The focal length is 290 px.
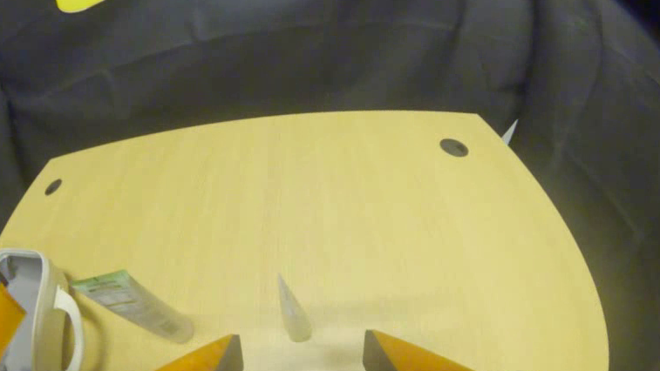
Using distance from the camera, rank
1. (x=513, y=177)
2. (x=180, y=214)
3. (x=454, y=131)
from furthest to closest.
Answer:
(x=454, y=131) → (x=513, y=177) → (x=180, y=214)

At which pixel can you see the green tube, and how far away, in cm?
(134, 306), 15.2 cm

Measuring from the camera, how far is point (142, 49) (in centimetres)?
56.4

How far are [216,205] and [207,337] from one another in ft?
0.666

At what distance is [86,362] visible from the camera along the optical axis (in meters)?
0.164

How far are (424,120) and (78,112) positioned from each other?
1.003m

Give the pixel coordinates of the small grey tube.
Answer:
(292, 312)

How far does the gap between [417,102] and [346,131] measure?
0.389 m

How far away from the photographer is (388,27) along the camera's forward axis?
2.053ft

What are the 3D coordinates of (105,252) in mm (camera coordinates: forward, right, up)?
(293, -317, -99)

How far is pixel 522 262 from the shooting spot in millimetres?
284

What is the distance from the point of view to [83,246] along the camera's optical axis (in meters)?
0.296

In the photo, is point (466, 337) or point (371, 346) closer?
point (371, 346)

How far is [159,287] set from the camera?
260 millimetres

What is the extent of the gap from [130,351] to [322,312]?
221mm

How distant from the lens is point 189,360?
3.78 inches

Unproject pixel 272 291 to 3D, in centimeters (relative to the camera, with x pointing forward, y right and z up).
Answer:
(26.6, -5.8, -12.4)

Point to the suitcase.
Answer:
(42, 322)

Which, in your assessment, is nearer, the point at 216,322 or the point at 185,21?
the point at 216,322

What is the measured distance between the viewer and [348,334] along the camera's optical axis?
0.230 metres
